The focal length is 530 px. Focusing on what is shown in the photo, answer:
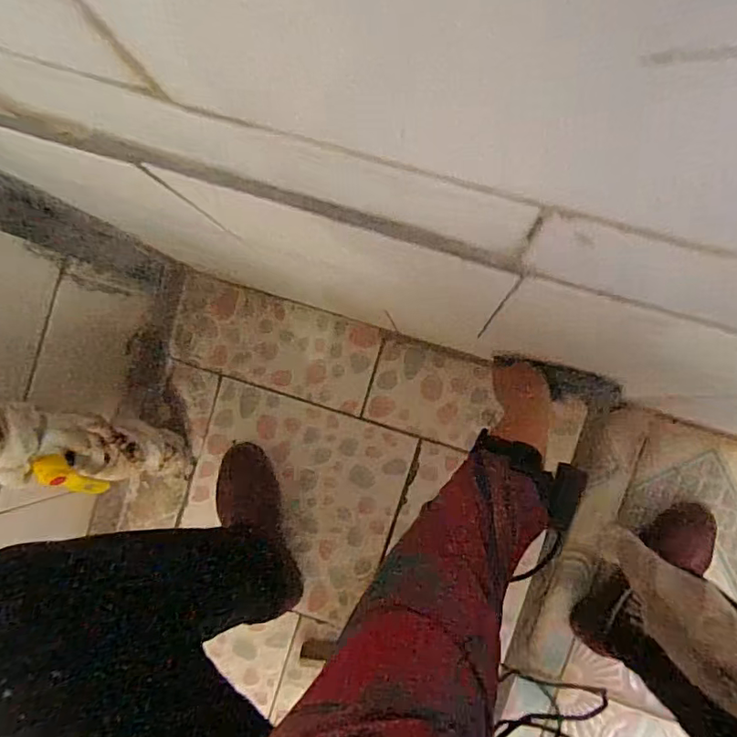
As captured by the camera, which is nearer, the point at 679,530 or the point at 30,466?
the point at 30,466

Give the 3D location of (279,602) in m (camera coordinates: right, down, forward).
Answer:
(-0.115, 0.306, 0.684)

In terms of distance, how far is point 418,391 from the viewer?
0.751 metres

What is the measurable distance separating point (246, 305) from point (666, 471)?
62.8 centimetres

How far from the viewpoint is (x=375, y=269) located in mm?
735

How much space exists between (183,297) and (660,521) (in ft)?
2.421

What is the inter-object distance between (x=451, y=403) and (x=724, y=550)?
16.73 inches

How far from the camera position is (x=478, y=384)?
74.1 centimetres

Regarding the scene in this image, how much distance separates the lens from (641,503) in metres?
0.716

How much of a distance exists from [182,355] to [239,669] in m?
0.476

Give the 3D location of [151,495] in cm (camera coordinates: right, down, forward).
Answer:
(-32.1, 19.0, 79.5)

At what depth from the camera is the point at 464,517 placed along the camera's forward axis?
1.389ft

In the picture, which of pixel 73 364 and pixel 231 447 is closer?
pixel 73 364

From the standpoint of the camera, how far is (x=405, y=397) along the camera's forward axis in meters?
0.755

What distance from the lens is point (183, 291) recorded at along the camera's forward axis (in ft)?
2.553

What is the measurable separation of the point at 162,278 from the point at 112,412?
195mm

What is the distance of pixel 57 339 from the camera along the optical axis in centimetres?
62.3

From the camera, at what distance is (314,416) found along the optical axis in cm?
77.1

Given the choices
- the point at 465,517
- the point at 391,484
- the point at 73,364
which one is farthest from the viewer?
the point at 391,484

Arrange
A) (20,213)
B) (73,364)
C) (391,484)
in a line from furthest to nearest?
(391,484) > (73,364) > (20,213)

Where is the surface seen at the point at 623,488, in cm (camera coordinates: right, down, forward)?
(35.4, 16.7, 71.9)

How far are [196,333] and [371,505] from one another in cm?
35.1

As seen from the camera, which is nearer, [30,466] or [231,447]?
[30,466]
